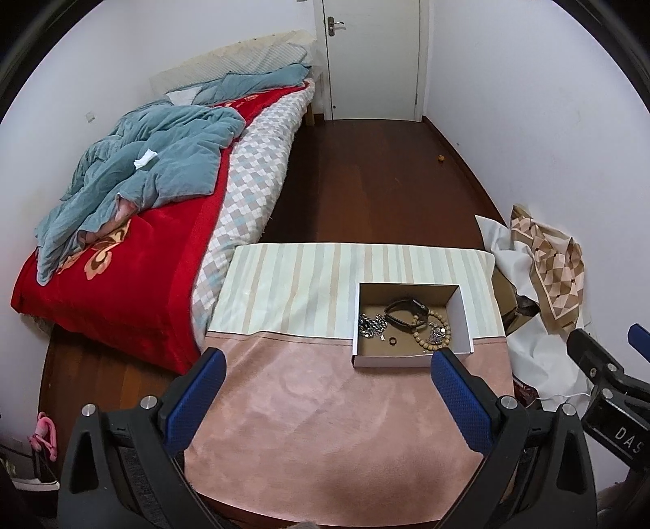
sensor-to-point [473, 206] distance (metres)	1.241
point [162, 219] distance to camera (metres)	0.554
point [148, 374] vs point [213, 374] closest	point [213, 374]
